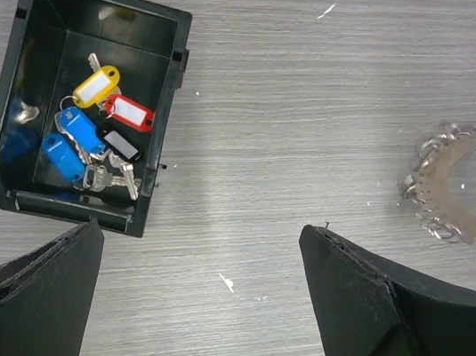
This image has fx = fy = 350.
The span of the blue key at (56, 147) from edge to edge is 2.1cm.
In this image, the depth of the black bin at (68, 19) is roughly 29.0cm.
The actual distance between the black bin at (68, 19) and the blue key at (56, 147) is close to 10.9cm.
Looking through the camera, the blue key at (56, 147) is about 31.0cm away.
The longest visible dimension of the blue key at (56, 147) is 4.8cm.
